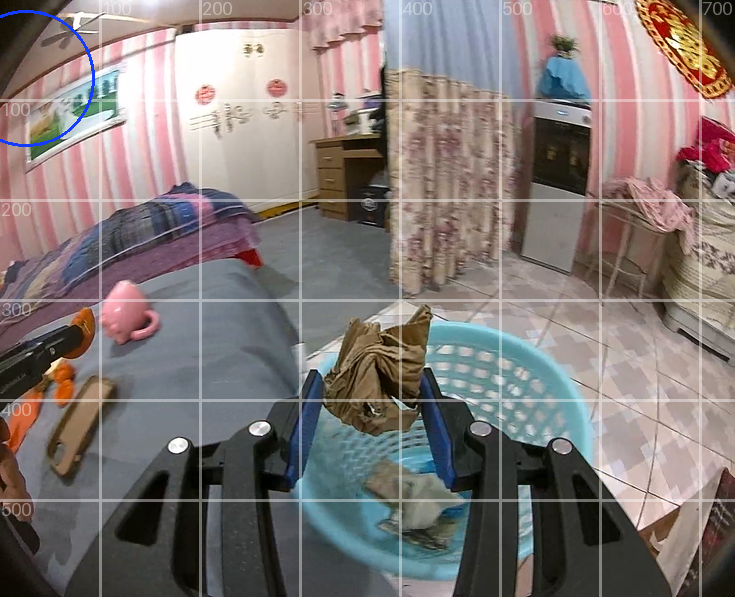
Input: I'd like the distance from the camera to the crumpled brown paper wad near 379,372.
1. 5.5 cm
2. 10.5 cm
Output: 2. 10.5 cm
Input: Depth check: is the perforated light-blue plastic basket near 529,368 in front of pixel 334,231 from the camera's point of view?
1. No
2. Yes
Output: 2. Yes
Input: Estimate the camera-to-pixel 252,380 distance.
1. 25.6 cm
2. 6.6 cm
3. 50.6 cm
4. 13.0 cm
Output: 1. 25.6 cm
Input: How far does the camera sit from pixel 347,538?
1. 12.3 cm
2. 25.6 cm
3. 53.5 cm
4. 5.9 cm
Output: 1. 12.3 cm
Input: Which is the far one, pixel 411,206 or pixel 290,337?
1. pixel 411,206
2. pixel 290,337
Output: 1. pixel 411,206
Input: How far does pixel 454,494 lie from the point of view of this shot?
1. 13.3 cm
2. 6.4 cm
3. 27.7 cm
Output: 3. 27.7 cm
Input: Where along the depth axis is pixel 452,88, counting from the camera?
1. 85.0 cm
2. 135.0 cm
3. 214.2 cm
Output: 1. 85.0 cm
